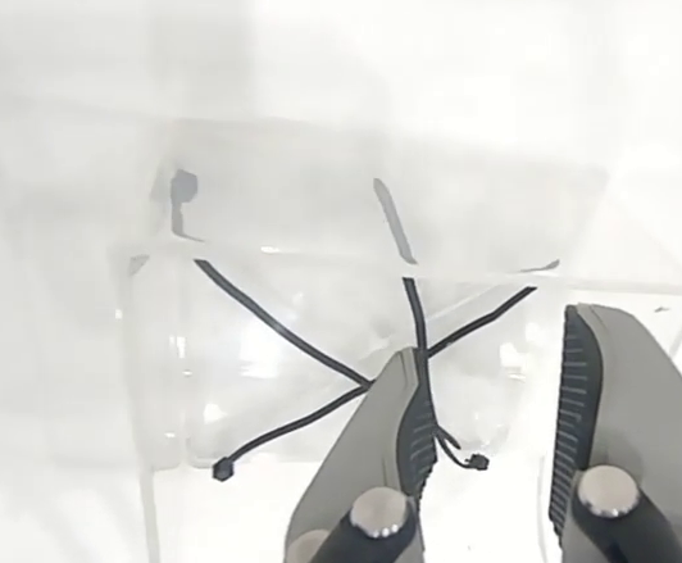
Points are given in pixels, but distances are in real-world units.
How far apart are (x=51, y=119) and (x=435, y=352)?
0.094m

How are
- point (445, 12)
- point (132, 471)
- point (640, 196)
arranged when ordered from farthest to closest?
1. point (132, 471)
2. point (640, 196)
3. point (445, 12)

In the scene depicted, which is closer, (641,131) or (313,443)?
(641,131)

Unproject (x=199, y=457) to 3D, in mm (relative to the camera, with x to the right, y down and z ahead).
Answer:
(-36, 46, 167)

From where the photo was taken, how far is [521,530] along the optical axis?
0.682 ft

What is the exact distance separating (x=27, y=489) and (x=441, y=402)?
11.1cm

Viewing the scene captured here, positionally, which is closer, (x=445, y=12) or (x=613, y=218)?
(x=445, y=12)

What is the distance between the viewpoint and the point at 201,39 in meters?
0.112

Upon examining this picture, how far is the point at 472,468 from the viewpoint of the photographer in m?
0.185

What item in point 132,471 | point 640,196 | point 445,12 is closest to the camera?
point 445,12

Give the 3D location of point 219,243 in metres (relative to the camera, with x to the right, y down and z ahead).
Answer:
(-0.023, -0.008, 0.131)

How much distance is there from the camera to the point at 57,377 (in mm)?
149

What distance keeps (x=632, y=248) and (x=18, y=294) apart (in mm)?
138

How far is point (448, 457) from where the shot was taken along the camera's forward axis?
181mm

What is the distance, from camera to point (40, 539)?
0.588 ft

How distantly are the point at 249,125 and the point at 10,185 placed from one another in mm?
45

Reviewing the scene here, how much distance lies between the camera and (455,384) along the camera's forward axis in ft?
0.532

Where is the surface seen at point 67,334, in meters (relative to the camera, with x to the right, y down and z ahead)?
(-0.057, 0.011, 0.142)

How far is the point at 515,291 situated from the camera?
14.7 centimetres

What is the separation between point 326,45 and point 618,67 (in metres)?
0.058

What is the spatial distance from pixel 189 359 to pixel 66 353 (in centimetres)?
2.6

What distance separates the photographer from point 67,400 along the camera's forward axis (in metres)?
0.153

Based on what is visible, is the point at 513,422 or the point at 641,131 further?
the point at 513,422
